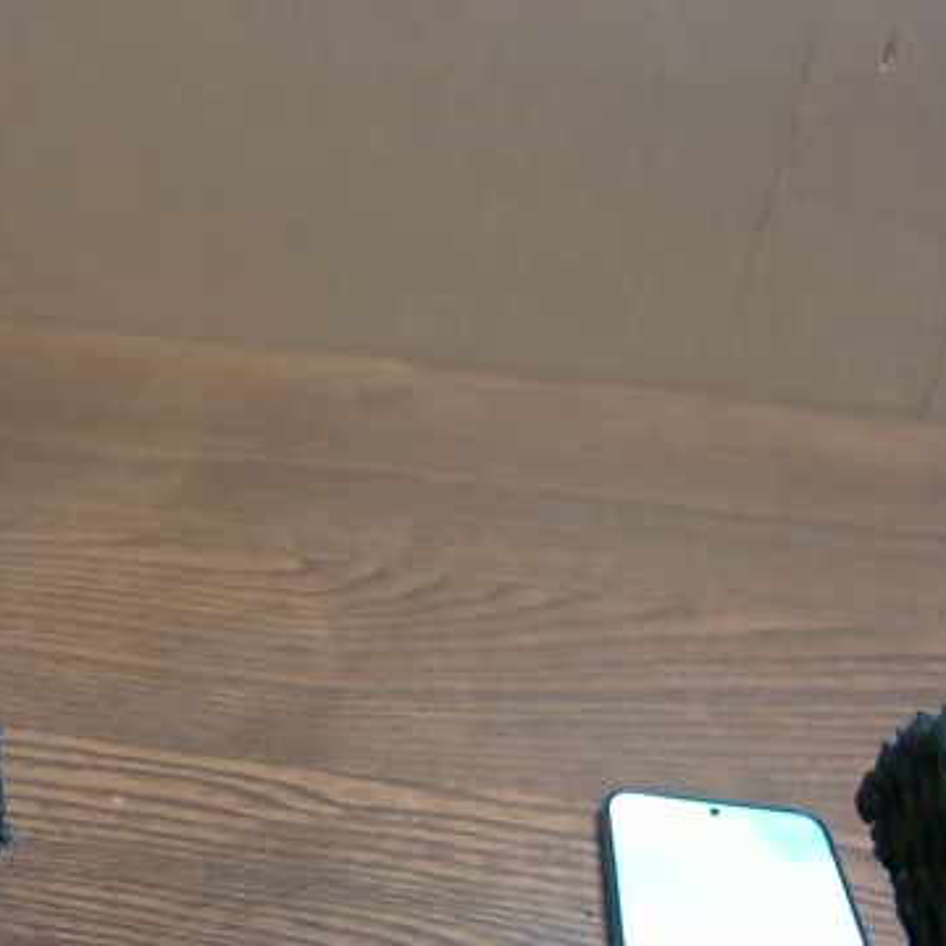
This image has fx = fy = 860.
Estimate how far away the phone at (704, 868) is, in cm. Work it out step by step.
Real size ~ 7.5 cm
Endpoints: (608, 868), (839, 868)
Size in the image = 839 - 608 = 231 px
Depth = focal length * real size / size in the image = 860 * 7.5 / 231 = 27.9 cm
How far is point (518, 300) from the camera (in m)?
0.595
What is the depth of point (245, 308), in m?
0.616
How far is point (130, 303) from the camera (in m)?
0.622
